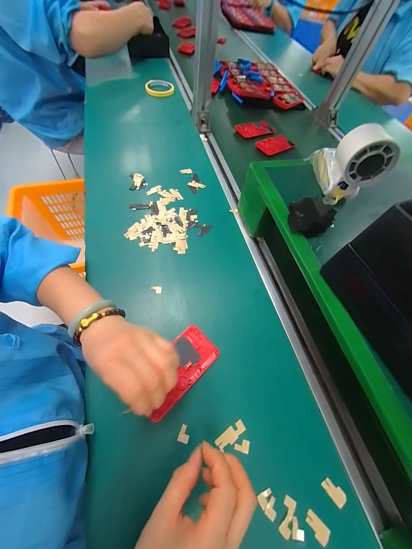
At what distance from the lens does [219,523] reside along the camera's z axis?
0.488ft

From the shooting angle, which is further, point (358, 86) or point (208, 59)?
point (358, 86)

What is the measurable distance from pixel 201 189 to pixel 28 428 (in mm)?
462

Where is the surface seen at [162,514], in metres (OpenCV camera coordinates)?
(-0.035, 0.196, 0.165)

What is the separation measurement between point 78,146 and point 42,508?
114.2 centimetres

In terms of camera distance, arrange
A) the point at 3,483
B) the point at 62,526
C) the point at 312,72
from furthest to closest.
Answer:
the point at 312,72 → the point at 62,526 → the point at 3,483

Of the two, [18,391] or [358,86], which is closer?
[18,391]

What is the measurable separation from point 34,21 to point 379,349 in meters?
1.09

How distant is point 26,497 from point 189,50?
1287 millimetres

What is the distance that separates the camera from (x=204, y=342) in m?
0.31

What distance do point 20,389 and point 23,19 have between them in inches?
37.44

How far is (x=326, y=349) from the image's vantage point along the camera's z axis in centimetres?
34.7

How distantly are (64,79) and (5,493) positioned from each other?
3.695 ft

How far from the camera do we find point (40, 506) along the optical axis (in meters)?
0.17

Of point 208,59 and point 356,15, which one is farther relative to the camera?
point 356,15

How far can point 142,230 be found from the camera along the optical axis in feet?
1.29

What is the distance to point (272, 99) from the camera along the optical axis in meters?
0.68

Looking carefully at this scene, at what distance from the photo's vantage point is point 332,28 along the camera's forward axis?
843mm

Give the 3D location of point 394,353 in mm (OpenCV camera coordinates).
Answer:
(208, 87, 222)

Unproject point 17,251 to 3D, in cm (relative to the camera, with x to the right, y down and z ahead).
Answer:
(-24.9, -3.0, 26.6)

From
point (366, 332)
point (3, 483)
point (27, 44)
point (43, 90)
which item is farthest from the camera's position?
point (43, 90)

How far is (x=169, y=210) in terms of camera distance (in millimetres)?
425

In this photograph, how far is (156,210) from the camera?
422mm
